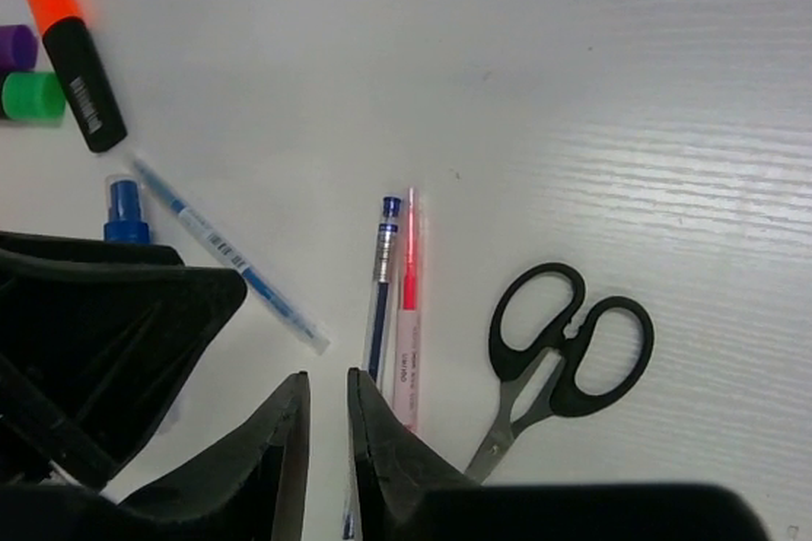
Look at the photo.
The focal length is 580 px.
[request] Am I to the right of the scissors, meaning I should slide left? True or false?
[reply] false
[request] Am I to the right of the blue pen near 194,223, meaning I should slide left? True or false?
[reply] true
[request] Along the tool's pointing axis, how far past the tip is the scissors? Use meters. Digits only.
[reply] 0.034
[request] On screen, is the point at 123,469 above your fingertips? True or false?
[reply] false
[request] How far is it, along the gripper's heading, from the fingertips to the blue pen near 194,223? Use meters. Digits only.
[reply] 0.137
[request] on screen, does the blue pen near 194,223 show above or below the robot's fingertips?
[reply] above
